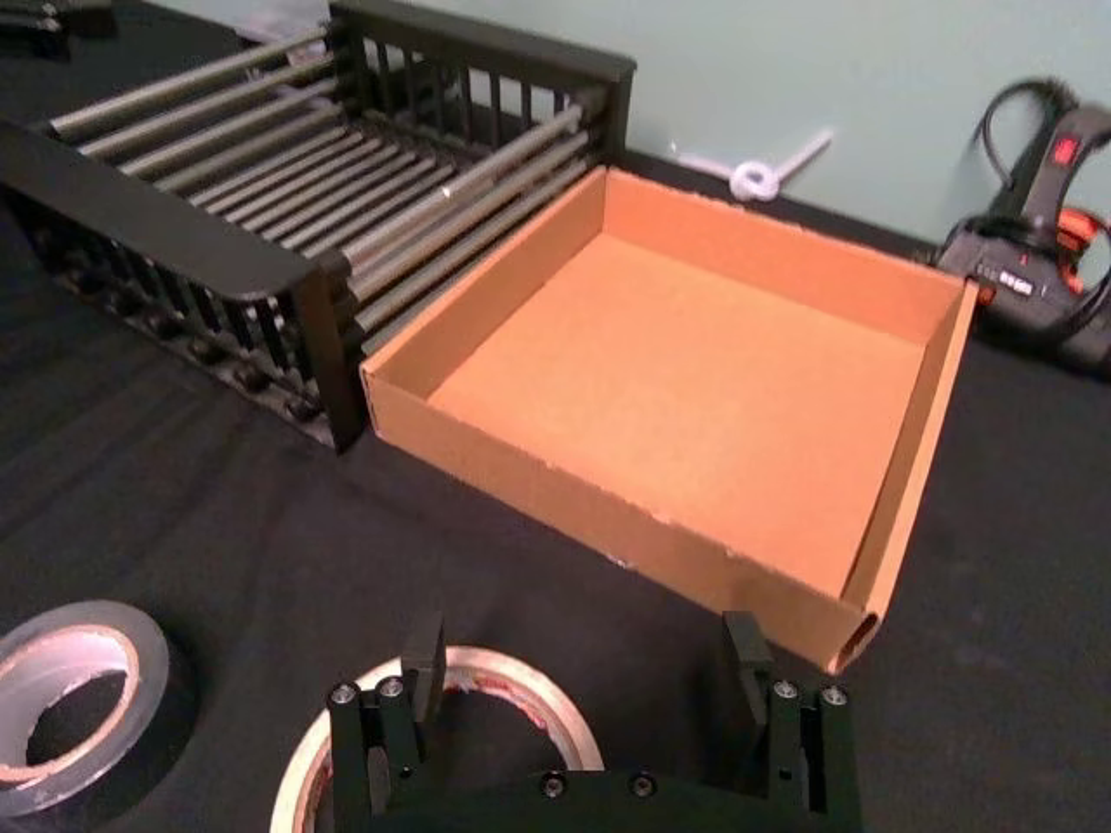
closest to lens, the silver tape located at (129, 644) or the black box located at (155, 210) = The silver tape
breadth of the brown box located at (521, 462) = 19.9 cm
the brown box located at (521, 462) distance to camera = 24.2 cm
